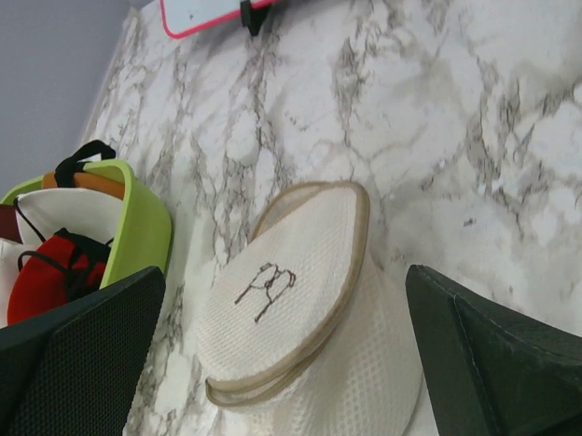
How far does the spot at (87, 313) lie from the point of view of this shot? 3.9 in
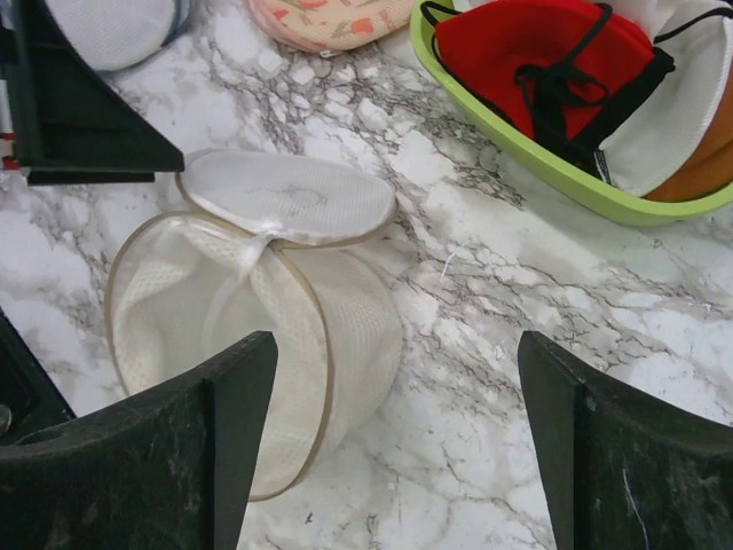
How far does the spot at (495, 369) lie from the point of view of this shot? 14.1 in
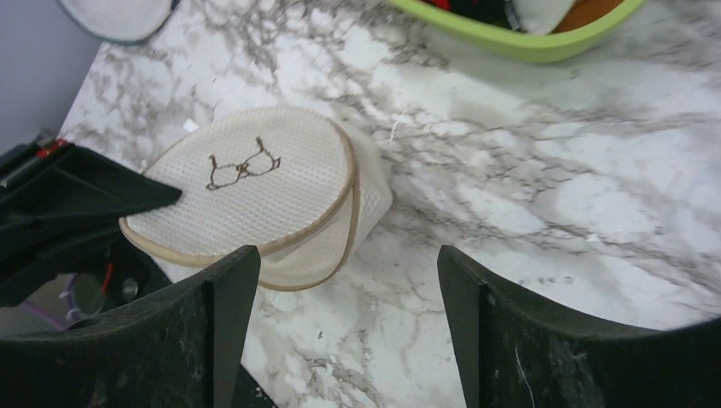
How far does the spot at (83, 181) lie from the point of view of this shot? 9.8 in
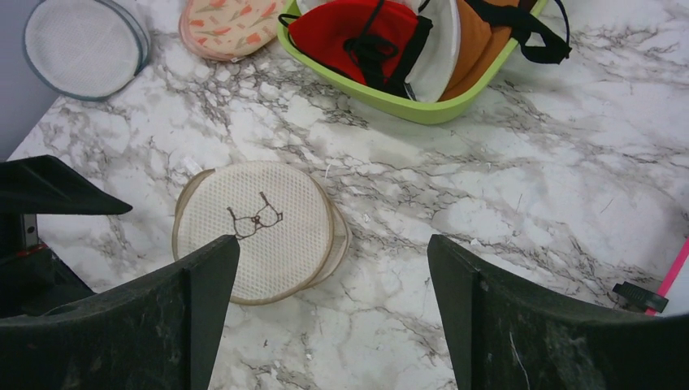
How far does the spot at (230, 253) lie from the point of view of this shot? 5.5 in
